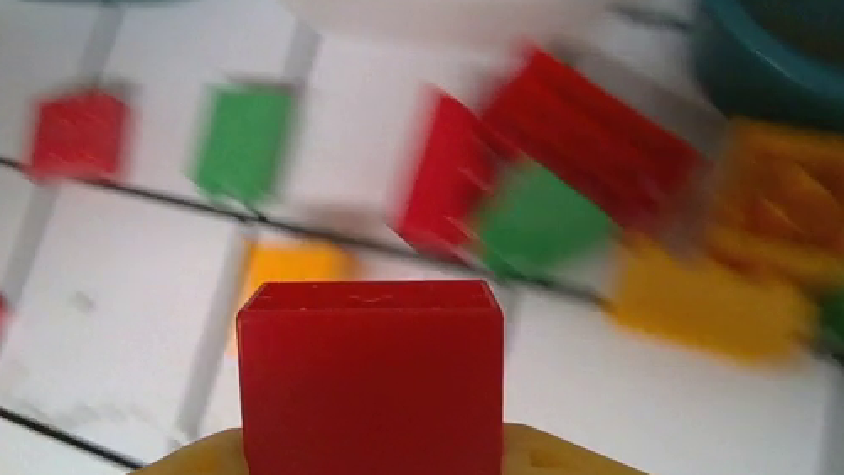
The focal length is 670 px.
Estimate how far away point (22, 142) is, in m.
0.30
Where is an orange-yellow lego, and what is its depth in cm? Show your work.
Location: (802, 192)
Edges: (783, 275), (814, 131)
Span in the image = sqrt((814 - 783)**2 + (275 - 131)**2) = 147 px
Physical span ~ 3.8 cm
Depth = focal length * physical span / span in the image = 670 * 3.8 / 147 = 17.3 cm
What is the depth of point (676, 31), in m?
0.23
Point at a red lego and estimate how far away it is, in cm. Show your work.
Location: (371, 378)
Edges: (245, 448), (501, 448)
Span in the image = 501 - 245 = 256 px
Physical span ~ 2.7 cm
Depth = focal length * physical span / span in the image = 670 * 2.7 / 256 = 7.1 cm
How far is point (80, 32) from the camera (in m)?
0.30
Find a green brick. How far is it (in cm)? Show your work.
Location: (245, 140)
Edges: (230, 198), (257, 85)
Span in the image = sqrt((257 - 230)**2 + (198 - 85)**2) = 116 px
Physical span ~ 4.4 cm
Depth = focal length * physical span / span in the image = 670 * 4.4 / 116 = 25.4 cm
